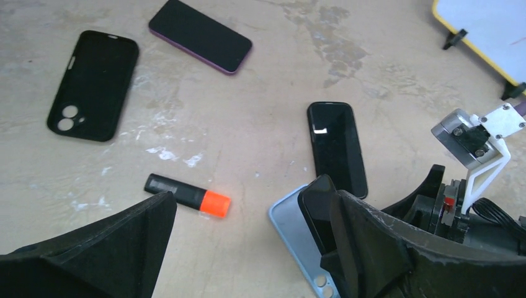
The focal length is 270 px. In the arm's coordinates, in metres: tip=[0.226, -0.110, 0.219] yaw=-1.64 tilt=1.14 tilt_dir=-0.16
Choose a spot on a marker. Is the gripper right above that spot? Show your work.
Marker: at (209, 202)
Going straight down, the gripper lands at: (227, 218)
Error right in the picture ≈ -0.025 m
Error up in the picture ≈ 0.018 m
Picture right, in the arm's axes = (cos(yaw), sin(yaw)) = (cos(-1.64), sin(-1.64)) = (-0.069, -0.998)
Picture up, in the arm's axes = (-sin(yaw), cos(yaw)) = (0.998, -0.069)
Move = error right × picture right + error up × picture up = -0.025 × (-0.069, -0.998) + 0.018 × (0.998, -0.069) = (0.020, 0.024) m
New position = tip + move = (0.226, -0.110) + (0.020, 0.024) = (0.246, -0.086) m
Distance to move = √(0.020² + 0.024²) = 0.031 m
Lined up (within 0.02 m)? 0.031 ≥ 0.02, so no
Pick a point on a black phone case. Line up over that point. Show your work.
Black phone case: at (93, 87)
Going straight down, the gripper lands at: (227, 218)
Error right in the picture ≈ -0.182 m
Error up in the picture ≈ 0.161 m
Picture right, in the arm's axes = (cos(yaw), sin(yaw)) = (cos(-1.64), sin(-1.64)) = (-0.069, -0.998)
Picture up, in the arm's axes = (-sin(yaw), cos(yaw)) = (0.998, -0.069)
Move = error right × picture right + error up × picture up = -0.182 × (-0.069, -0.998) + 0.161 × (0.998, -0.069) = (0.173, 0.171) m
New position = tip + move = (0.226, -0.110) + (0.173, 0.171) = (0.399, 0.061) m
Distance to move = √(0.173² + 0.171²) = 0.243 m
Lined up to begin with (within 0.02 m)? 0.243 ≥ 0.02, so no
